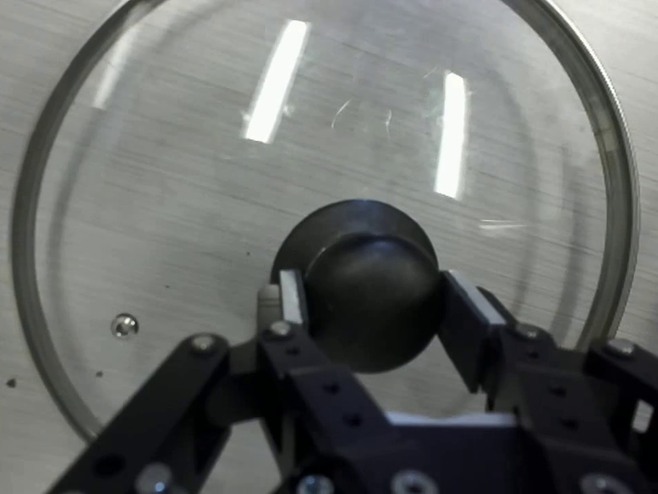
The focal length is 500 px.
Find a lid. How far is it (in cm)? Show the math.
Position in the image: (253, 110)
Edge pixels: (12, 237), (623, 124)
Apparent size = √((623 - 12)² + (237 - 124)²) = 621 px
Physical size ≈ 25.2 cm
Depth = focal length × physical size / apparent size = 500 × 25.2 / 621 = 20.3 cm
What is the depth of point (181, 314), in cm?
24.2
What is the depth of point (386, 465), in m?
0.07
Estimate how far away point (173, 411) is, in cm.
9.5
